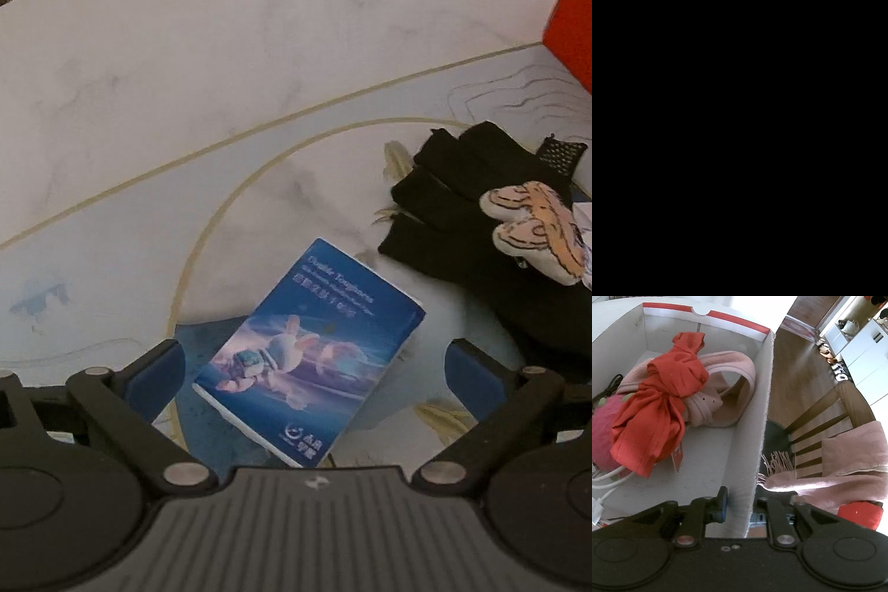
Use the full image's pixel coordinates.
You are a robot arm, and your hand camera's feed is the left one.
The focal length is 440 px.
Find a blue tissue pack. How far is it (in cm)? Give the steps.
Location: (311, 362)
Edges: (255, 309), (367, 398)
Span in pixels = √((367 - 255)² + (398 - 309)²) = 143 px
Real span ≈ 5.1 cm
Distance from the camera = focal length · real span / span in pixels = 440 · 5.1 / 143 = 15.7 cm
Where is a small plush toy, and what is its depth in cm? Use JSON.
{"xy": [534, 228], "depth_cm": 16.6}
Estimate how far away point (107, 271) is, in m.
0.192
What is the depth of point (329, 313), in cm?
15.7
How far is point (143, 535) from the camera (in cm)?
4.5
